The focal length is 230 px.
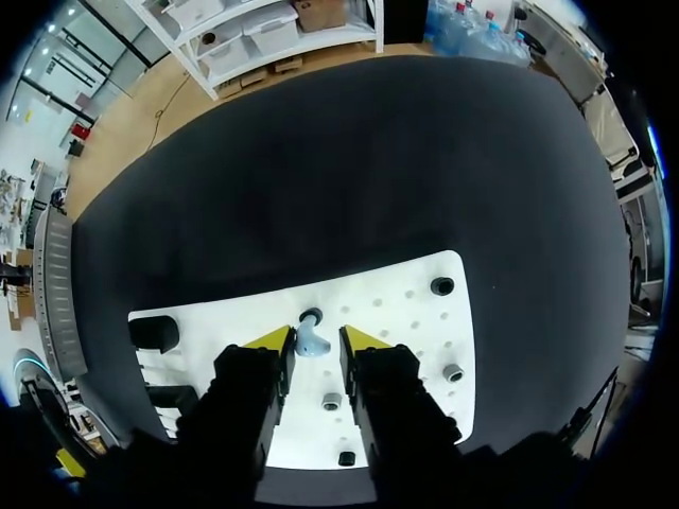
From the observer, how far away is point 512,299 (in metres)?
0.120

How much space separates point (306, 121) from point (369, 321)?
15.5 centimetres

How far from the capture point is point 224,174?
16.4cm

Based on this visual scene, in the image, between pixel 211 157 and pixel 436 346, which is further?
pixel 211 157

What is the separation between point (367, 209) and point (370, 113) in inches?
3.23

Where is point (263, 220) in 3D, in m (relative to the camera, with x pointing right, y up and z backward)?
(-0.044, 0.019, -0.153)

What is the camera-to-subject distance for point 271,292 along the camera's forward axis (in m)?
0.140

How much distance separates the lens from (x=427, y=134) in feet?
0.475

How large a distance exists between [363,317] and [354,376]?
0.053m

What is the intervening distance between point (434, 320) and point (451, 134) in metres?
0.141

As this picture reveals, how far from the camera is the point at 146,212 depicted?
17.6 centimetres

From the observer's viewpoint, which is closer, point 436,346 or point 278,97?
point 436,346

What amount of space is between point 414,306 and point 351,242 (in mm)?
57

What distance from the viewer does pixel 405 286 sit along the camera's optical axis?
0.418 feet

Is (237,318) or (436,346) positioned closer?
(436,346)

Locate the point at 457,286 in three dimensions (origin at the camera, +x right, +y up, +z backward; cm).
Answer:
(8.3, -2.5, -12.2)

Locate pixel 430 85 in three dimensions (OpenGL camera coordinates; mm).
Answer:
(96, 150, -150)

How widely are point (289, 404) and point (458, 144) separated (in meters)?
0.230

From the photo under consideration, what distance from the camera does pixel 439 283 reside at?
0.383 ft

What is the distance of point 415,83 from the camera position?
0.152 meters

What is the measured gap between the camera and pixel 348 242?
143 mm
